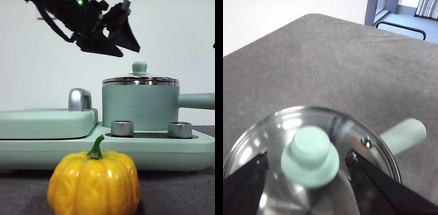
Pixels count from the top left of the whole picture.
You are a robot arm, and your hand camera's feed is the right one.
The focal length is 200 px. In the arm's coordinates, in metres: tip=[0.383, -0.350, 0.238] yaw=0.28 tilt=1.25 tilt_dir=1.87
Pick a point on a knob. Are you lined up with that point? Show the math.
Knob: pixel (310, 155)
Going straight down, the gripper lands at: (311, 184)
Gap right in the image ≈ 0.001 m
Gap up in the image ≈ 0.010 m
Image right, in the arm's axes = (cos(yaw), sin(yaw)) = (cos(0.28), sin(0.28)) = (0.961, 0.276)
Image up, in the arm's axes = (-sin(yaw), cos(yaw)) = (-0.276, 0.961)
Move = gap right × image right + gap up × image up = 0.001 × (0.961, 0.276) + 0.010 × (-0.276, 0.961) = (-0.002, 0.010) m
New position = tip + move = (0.383, -0.350) + (-0.002, 0.010) = (0.381, -0.340) m
Length of the move = √((-0.002)² + 0.010²) = 0.010 m
Lined up (within 0.02 m)? 0.010 < 0.02, so yes
